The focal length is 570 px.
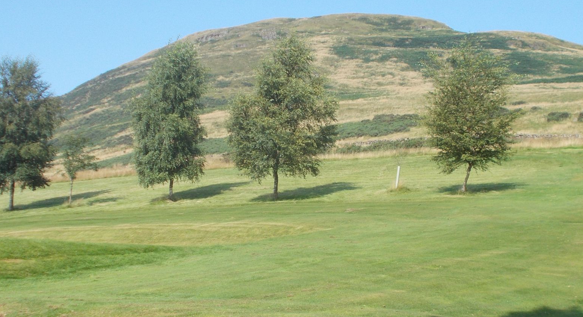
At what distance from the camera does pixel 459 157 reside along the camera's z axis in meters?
31.2

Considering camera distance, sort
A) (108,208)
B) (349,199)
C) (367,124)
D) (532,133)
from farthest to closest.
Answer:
(367,124), (532,133), (108,208), (349,199)

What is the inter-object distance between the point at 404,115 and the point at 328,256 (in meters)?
63.3

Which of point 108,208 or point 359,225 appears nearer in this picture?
point 359,225

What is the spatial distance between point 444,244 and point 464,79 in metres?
16.3

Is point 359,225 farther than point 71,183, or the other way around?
point 71,183

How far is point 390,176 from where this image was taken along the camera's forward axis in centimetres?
4158

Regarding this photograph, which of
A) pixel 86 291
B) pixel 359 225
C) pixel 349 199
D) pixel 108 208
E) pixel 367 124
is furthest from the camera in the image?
pixel 367 124

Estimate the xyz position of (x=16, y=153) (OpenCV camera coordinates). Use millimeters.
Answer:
(-22491, -448, 47162)

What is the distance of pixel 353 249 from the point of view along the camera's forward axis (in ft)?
57.1

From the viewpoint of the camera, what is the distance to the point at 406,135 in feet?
215

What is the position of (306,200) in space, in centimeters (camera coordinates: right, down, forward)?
(94, 265, 3632)

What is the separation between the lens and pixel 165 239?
941 inches

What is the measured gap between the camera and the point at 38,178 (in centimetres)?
4847

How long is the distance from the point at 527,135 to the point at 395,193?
983 inches

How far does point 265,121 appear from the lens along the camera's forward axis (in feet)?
118

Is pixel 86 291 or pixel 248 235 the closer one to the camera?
pixel 86 291

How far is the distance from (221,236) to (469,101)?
1555 cm

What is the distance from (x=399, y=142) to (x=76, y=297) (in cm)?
5037

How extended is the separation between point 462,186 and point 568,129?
2666 centimetres

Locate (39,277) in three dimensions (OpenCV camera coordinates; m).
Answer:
(-6.92, 3.27, 15.78)

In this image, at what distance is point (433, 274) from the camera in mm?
13101

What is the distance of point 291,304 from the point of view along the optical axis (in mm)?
10434
